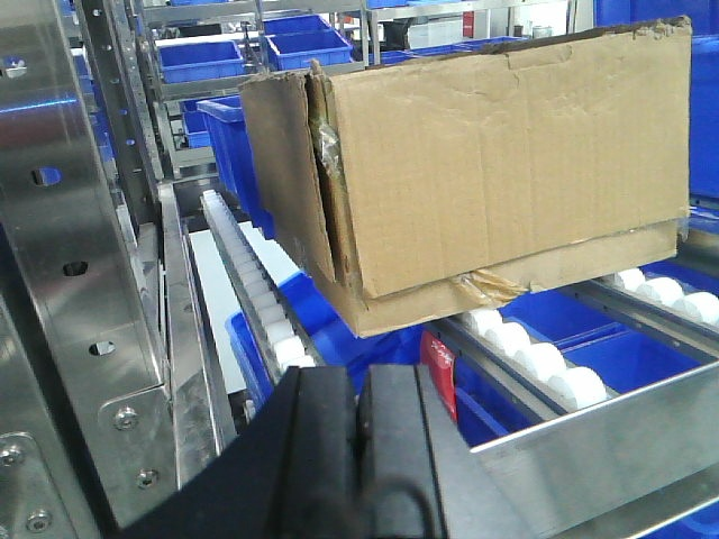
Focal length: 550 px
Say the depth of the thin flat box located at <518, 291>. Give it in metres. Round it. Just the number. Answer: 0.44
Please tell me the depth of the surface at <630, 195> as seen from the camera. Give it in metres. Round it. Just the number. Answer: 0.45
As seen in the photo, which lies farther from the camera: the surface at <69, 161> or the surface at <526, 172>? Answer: surface at <526, 172>
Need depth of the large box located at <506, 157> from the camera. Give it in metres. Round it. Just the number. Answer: 0.40
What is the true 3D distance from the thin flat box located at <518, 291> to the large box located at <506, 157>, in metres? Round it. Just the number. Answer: 0.11
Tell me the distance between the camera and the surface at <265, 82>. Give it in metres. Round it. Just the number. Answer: 0.49
